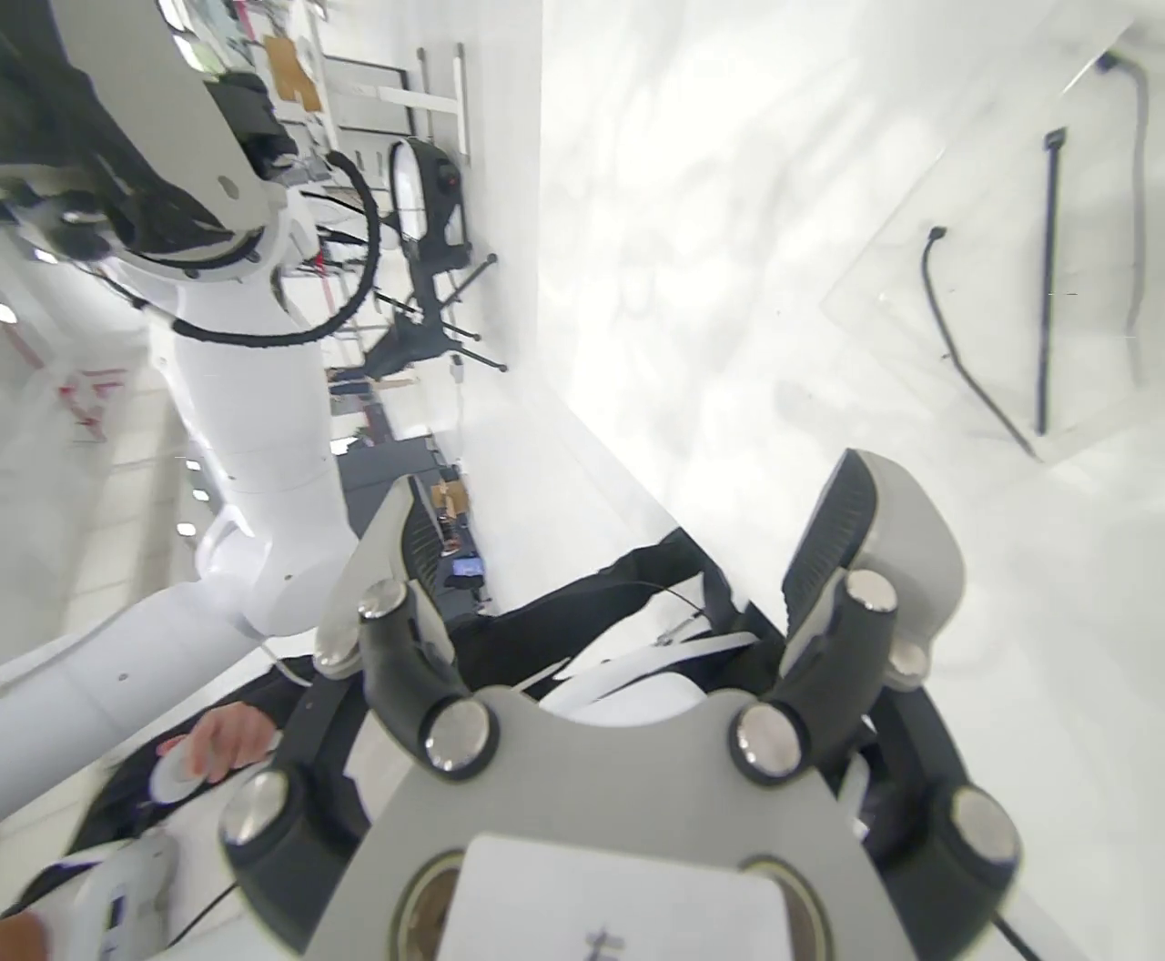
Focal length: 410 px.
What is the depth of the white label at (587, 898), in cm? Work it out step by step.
True size ~ 3.6 cm
Endpoints: (454, 898), (782, 898)
Size in pixels = 782 - 454 = 328 px
Distance = focal length * true size / size in pixels = 410 * 3.6 / 328 = 4.5 cm
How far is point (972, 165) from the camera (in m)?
0.144
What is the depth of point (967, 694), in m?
0.185
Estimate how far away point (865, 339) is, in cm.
18.5
